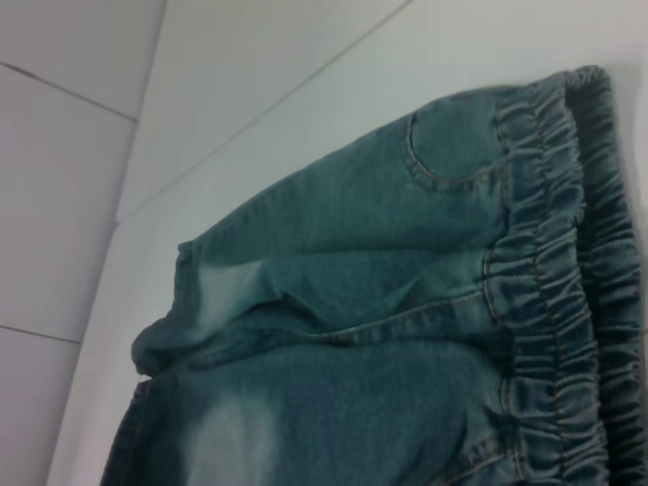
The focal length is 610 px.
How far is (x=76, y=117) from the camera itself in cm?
100.3

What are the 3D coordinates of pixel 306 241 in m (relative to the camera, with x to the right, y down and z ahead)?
(-0.019, -0.002, 0.477)

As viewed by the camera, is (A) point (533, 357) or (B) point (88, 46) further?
(B) point (88, 46)

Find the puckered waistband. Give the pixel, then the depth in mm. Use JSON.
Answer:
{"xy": [552, 285], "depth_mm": 277}

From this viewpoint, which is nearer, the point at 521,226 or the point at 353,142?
the point at 521,226

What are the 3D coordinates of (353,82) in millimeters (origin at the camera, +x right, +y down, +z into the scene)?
(20, -133, 502)

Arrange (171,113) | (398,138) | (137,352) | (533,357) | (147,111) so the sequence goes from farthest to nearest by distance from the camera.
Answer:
(147,111), (171,113), (137,352), (398,138), (533,357)

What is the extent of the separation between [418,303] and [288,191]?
0.206 m

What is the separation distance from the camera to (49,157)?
38.06 inches

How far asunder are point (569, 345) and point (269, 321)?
0.753 feet

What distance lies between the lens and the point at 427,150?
37.8 centimetres

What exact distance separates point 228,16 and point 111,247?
0.392m

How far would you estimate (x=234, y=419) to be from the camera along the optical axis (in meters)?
0.469

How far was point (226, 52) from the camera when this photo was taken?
784 millimetres

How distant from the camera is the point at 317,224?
46.6cm

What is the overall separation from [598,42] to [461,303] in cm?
15.1

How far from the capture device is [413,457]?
326 millimetres

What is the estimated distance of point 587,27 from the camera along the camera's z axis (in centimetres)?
32.4
